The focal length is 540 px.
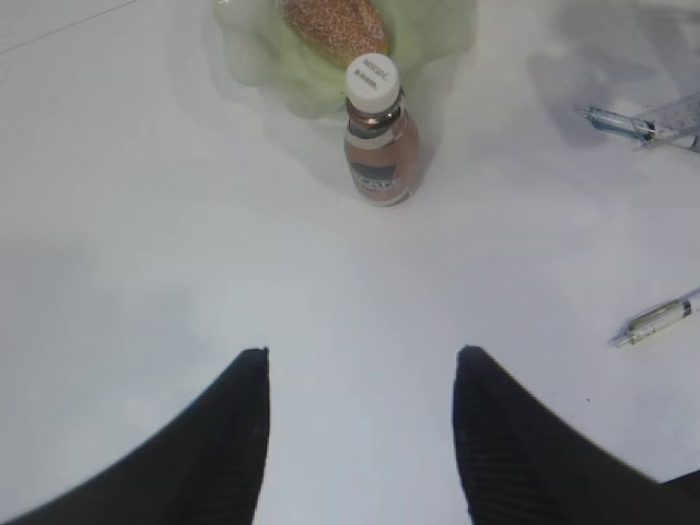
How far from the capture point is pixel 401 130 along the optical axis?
14.18 inches

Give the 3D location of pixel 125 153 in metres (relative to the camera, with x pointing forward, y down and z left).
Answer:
(0.513, -0.087, 0.214)

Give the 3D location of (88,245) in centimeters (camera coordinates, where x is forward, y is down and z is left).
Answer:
(49.5, 0.0, 24.0)

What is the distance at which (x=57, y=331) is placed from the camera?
47.8 centimetres

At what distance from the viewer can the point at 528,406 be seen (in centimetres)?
9.2

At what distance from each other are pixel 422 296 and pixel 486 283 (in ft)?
0.172

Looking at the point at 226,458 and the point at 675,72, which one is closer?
the point at 226,458

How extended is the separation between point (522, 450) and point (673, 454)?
0.396 meters

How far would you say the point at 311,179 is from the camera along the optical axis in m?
0.481

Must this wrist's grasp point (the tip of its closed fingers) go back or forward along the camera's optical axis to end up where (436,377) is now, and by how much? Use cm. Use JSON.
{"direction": "forward", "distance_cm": 30.6}

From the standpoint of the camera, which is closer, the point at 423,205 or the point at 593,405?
the point at 593,405

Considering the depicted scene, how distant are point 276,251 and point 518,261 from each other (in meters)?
0.205

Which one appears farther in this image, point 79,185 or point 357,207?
point 79,185

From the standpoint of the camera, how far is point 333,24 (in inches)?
17.68

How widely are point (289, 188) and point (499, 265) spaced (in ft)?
0.635

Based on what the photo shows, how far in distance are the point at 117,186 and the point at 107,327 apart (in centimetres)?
13.1

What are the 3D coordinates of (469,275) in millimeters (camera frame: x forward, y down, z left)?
(442, 24, -97)

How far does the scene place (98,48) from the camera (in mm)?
546

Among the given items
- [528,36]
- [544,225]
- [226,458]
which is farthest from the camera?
[528,36]

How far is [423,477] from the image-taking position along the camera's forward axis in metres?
0.410

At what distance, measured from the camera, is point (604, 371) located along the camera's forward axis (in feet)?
1.352

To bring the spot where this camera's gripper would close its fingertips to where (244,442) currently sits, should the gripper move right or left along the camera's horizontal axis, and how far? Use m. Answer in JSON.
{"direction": "left", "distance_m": 0.021}

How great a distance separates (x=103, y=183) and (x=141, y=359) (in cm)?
17.1

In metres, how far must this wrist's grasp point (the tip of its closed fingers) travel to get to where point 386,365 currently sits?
0.321

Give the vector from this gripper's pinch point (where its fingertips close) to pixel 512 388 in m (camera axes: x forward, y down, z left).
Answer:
(-0.022, -0.006, -0.027)

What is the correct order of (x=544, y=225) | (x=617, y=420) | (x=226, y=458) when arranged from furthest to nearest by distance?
(x=544, y=225)
(x=617, y=420)
(x=226, y=458)

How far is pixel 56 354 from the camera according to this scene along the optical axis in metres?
0.473
